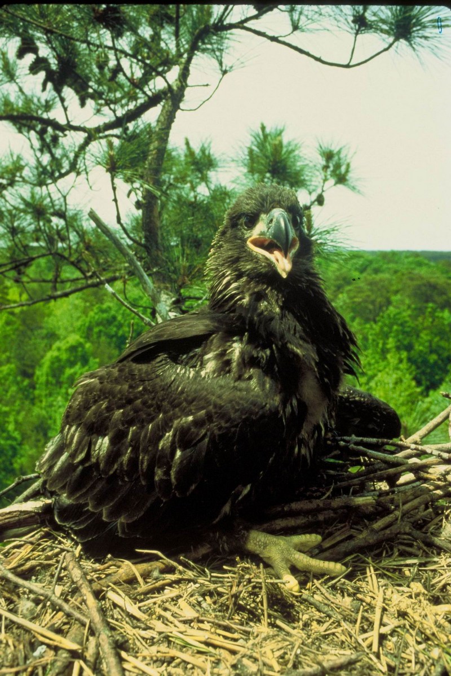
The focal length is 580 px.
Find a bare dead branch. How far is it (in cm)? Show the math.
Position in the image: (133, 266)
Opposite edges: (92, 209), (167, 318)
Size in the image = √((167 − 92)² + (318 − 209)²) = 132 px
True size ≈ 24.0 cm
Depth = focal length × true size / size in the image = 580 × 24.0 / 132 = 105.5 cm
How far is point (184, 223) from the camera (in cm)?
132.9
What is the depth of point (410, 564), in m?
0.65
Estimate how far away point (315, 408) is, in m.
0.69
